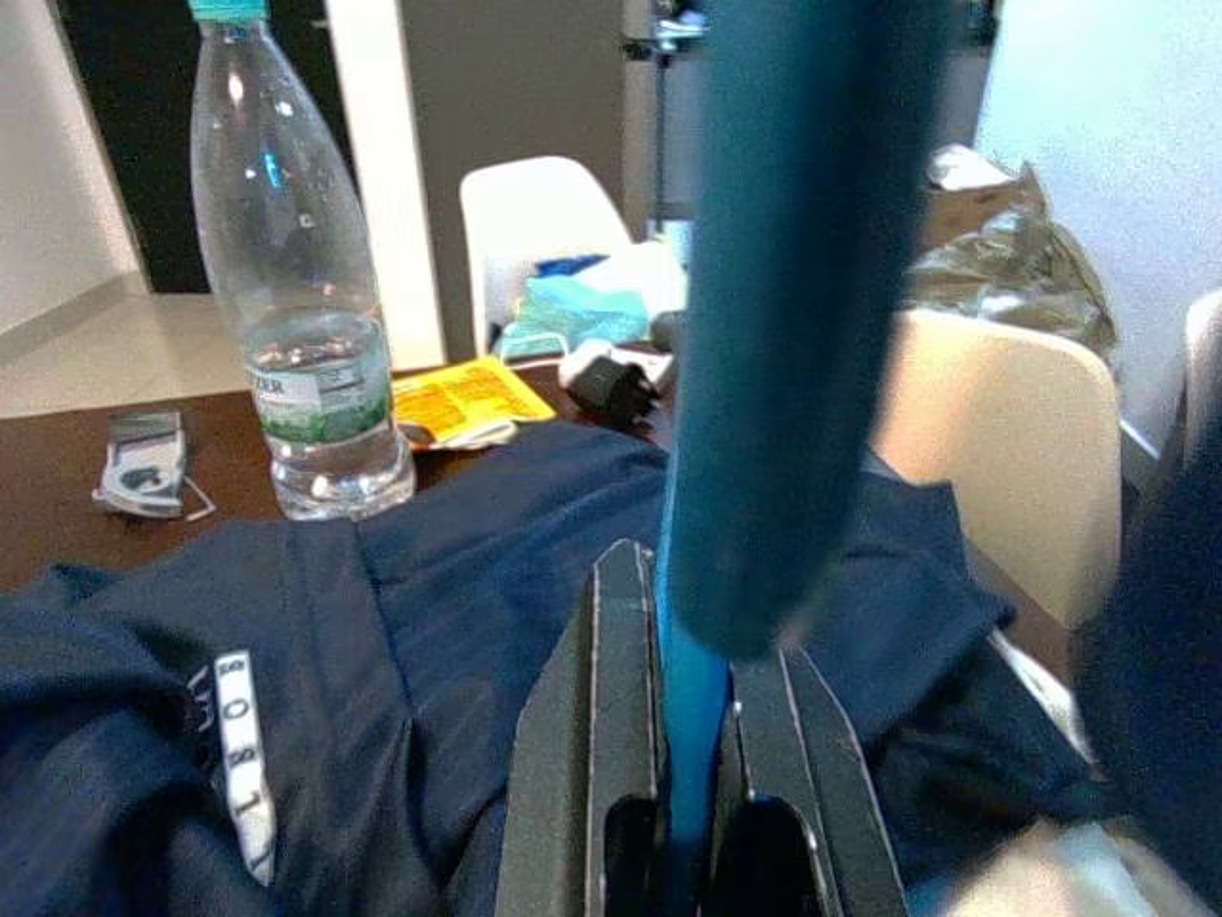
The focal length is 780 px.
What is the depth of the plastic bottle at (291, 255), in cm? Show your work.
Actual size ≈ 6.7 cm
Edge pixels: (207, 272), (368, 241)
Apparent size = √((368 - 207)² + (272 - 241)²) = 164 px
Depth = focal length × actual size / apparent size = 780 × 6.7 / 164 = 31.9 cm
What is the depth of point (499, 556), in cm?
28.7
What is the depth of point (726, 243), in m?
0.04
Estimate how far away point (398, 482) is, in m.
0.40
